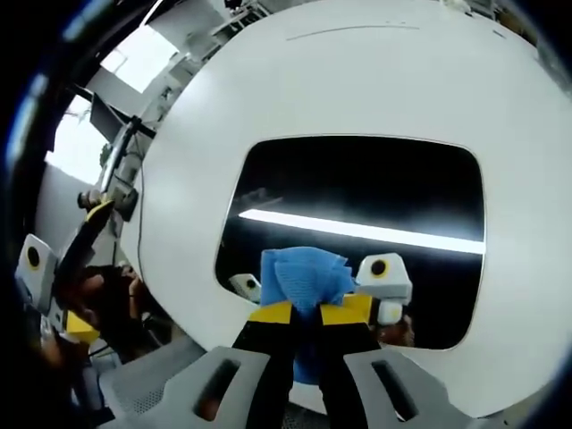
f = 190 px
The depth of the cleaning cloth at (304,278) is 10.3 centimeters.
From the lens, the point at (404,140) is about 13.0 centimeters away.
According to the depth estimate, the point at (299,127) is 18.4 centimeters from the camera.
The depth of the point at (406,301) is 10.1 centimeters.
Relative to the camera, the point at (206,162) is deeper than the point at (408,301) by 14.1 centimeters.
